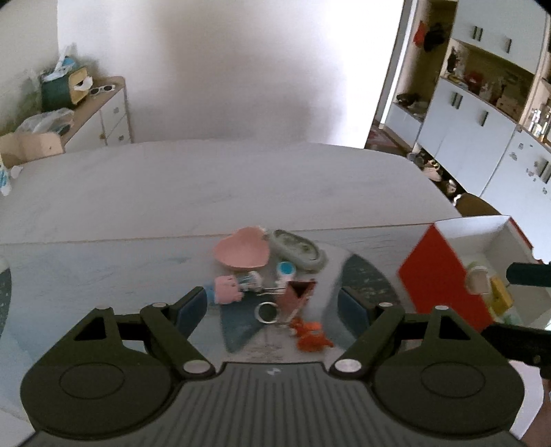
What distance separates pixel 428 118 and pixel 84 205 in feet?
8.65

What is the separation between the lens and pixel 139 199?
0.36 metres

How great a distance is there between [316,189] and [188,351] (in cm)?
41.6

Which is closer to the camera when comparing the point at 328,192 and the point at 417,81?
the point at 328,192

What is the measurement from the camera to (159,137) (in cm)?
101.9

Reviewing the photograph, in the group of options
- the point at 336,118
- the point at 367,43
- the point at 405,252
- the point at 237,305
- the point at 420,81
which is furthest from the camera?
the point at 420,81

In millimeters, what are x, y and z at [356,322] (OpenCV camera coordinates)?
(35, 39, 102)

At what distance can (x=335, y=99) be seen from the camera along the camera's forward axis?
1.17m

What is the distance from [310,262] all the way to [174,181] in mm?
263

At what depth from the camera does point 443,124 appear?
1.80 m

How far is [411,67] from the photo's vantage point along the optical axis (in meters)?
2.11

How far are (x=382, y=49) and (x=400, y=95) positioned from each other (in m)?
1.78

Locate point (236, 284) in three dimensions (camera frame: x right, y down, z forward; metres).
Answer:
(-0.045, 0.059, 0.280)

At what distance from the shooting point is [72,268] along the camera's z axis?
250 millimetres

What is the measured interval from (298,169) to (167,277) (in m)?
0.33

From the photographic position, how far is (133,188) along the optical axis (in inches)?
14.62

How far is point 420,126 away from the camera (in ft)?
6.93

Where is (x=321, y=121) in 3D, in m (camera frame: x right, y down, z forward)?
(0.239, -0.585, 1.251)

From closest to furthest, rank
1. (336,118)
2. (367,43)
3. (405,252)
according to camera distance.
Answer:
(405,252) < (367,43) < (336,118)

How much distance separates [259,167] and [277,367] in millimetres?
443

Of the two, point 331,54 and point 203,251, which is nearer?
point 203,251

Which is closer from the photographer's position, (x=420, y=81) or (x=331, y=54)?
(x=331, y=54)

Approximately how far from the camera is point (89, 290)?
0.776 feet
